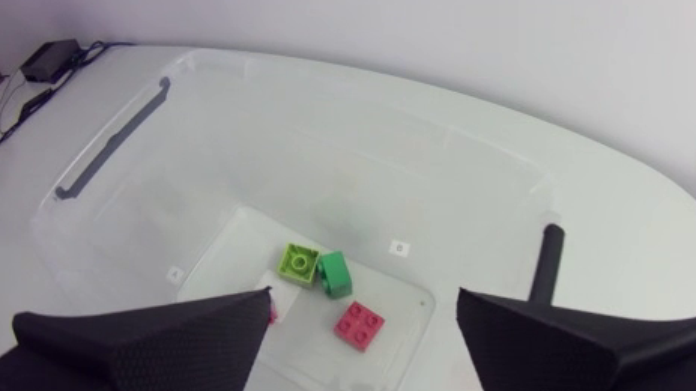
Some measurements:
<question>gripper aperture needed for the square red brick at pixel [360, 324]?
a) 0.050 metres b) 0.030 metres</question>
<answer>b</answer>
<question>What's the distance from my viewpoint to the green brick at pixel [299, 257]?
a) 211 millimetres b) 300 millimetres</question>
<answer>b</answer>
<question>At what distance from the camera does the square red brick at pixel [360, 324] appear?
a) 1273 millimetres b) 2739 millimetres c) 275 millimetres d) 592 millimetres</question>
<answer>c</answer>
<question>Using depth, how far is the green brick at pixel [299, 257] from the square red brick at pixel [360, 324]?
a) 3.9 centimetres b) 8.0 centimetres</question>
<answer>b</answer>
